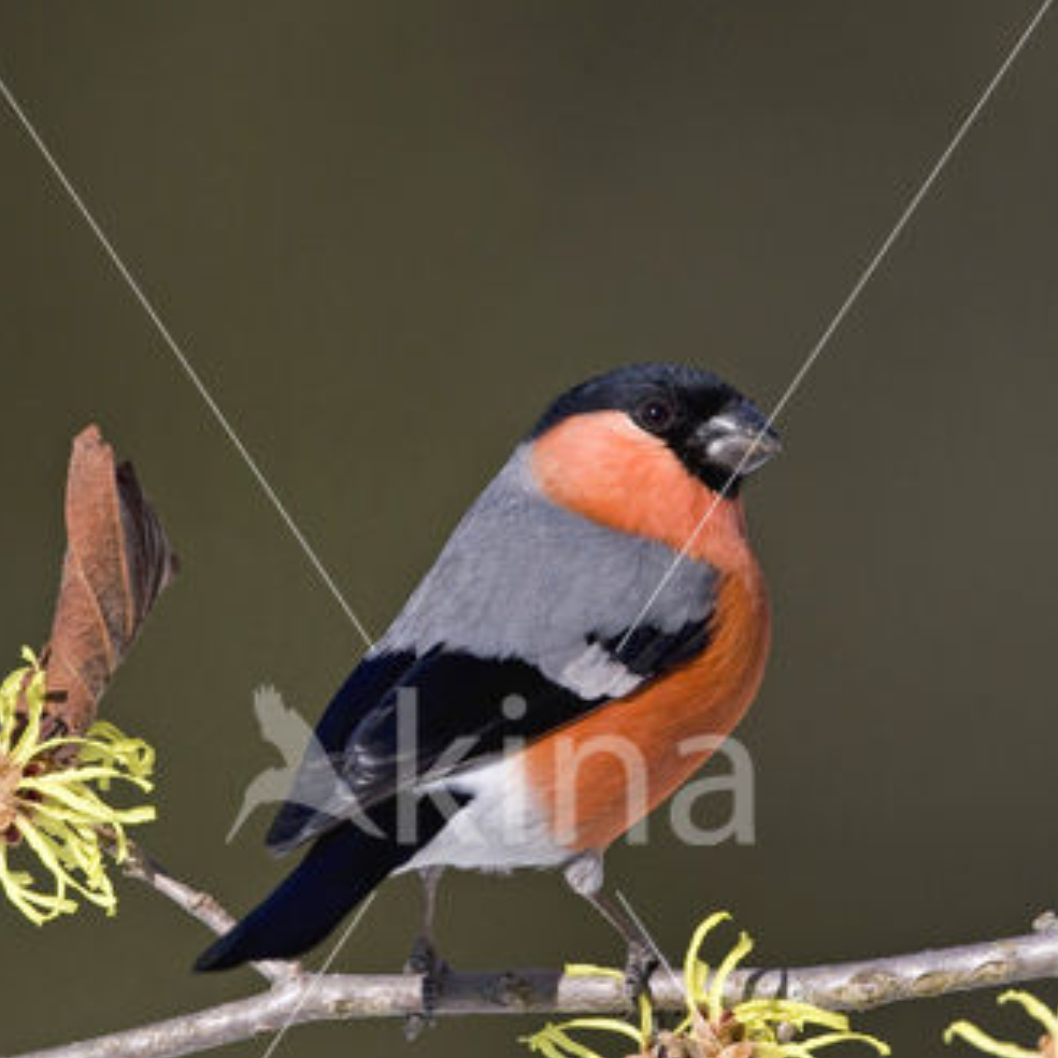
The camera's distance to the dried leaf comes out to 56.9 centimeters.
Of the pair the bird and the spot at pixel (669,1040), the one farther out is the bird.
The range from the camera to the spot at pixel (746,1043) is 50.9 centimeters.
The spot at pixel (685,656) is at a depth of 61.2 centimeters.
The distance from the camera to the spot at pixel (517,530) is 63.4 centimeters.
